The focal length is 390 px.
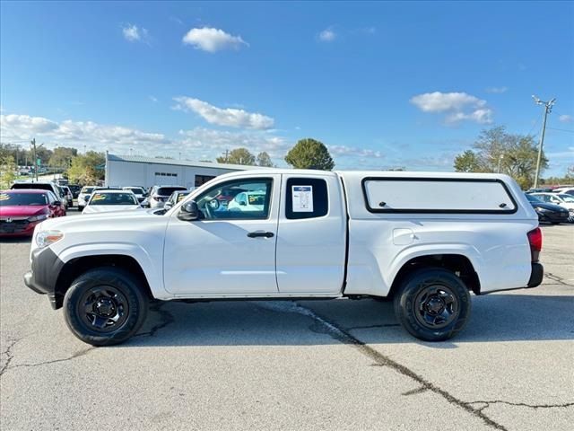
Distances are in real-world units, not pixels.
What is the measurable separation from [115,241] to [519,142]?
198ft

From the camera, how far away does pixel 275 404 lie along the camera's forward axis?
10.1ft

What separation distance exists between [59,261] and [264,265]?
216cm

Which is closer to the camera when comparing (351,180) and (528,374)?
(528,374)

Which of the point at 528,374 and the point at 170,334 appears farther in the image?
the point at 170,334

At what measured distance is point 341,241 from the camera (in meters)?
4.29

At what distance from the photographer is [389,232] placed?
14.3ft

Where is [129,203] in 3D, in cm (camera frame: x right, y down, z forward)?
(-527, -41, 1295)

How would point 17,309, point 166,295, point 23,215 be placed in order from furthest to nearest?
1. point 23,215
2. point 17,309
3. point 166,295

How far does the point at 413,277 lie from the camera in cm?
443

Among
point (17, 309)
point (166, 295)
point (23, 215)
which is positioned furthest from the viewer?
point (23, 215)

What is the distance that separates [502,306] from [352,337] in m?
2.80

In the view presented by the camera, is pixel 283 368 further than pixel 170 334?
No

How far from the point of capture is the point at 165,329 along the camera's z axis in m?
4.66

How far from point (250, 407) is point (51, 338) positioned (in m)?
2.69

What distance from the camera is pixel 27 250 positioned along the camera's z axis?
10078 mm

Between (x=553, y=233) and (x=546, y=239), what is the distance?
2236 millimetres

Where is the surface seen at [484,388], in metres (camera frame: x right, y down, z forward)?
(1.71, 1.50, 3.35)

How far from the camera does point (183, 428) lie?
277 centimetres

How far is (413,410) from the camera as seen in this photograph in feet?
9.84

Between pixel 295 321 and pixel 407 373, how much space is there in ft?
5.56

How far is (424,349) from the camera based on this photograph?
13.7 ft

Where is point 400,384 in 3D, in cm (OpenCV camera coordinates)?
(100, 149, 341)
